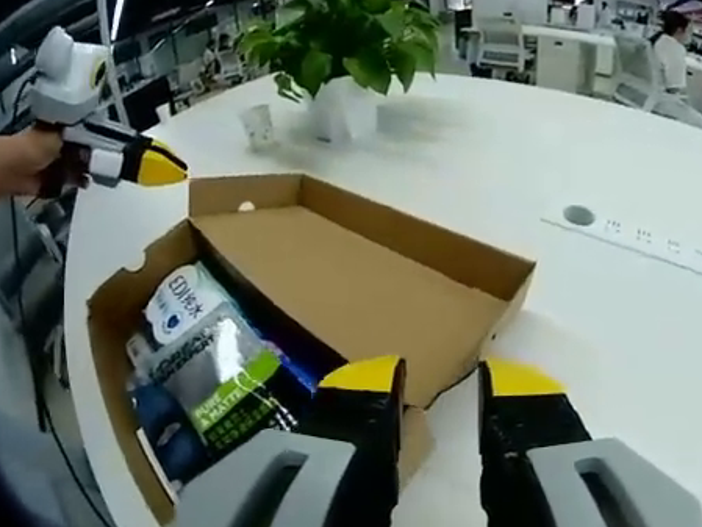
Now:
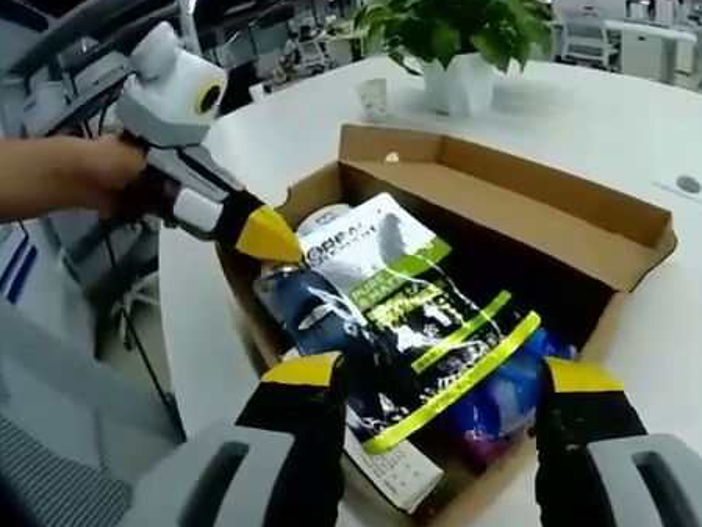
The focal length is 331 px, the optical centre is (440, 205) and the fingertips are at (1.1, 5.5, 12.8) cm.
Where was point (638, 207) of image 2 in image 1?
[499, 259]
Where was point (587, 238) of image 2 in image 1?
[436, 298]
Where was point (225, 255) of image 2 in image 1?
[95, 324]
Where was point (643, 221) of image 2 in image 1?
[503, 273]
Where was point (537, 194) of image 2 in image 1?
[394, 244]
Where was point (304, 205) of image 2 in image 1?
[159, 269]
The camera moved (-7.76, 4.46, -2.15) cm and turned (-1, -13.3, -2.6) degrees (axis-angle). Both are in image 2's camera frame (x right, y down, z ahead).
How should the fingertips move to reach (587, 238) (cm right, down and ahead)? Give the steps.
Match in image 1: (436, 298)
Lens distortion: too large to triangulate
Depth: about 25.5 cm
Right of the camera: about 12.2 cm
Down from the camera: about 2.7 cm
From the fingertips = (right, down, depth) - fingertips = (12.2, 2.7, 25.5) - (1.1, 5.5, 12.8) = (11.1, -2.8, 12.7) cm
Between the fingers? no
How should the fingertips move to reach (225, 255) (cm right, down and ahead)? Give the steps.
Match in image 1: (95, 324)
Lens distortion: too large to triangulate
Depth: about 24.5 cm
Right of the camera: about -18.9 cm
Down from the camera: about 4.4 cm
From the fingertips = (right, down, depth) - fingertips = (-18.9, 4.4, 24.5) - (1.1, 5.5, 12.8) = (-20.0, -1.1, 11.7) cm
Between the fingers? no
